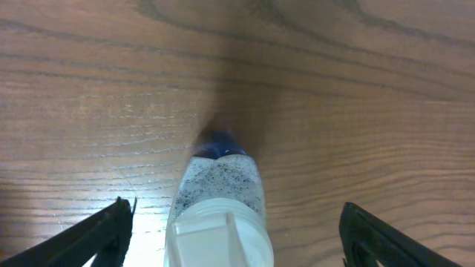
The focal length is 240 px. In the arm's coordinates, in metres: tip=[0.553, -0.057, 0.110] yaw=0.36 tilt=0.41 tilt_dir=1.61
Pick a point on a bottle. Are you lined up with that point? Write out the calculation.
Bottle: pixel (217, 237)
Going straight down, the gripper lands at: (234, 220)
Gap right in the picture: about -0.007 m
Gap up in the picture: about -0.003 m
Picture right, in the arm's axes = (cos(yaw), sin(yaw)) = (cos(0.36), sin(0.36)) = (0.936, 0.352)
Picture up, in the arm's axes = (-sin(yaw), cos(yaw)) = (-0.352, 0.936)
Move = gap right * picture right + gap up * picture up = -0.007 * (0.936, 0.352) + (-0.003) * (-0.352, 0.936) = (-0.005, -0.005) m
Goal = tip + move = (0.553, -0.057) + (-0.005, -0.005) = (0.548, -0.062) m
Length of the move = sqrt((-0.005)^2 + (-0.005)^2) = 0.007 m
Lined up (within 0.02 m)? 0.007 < 0.02, so yes
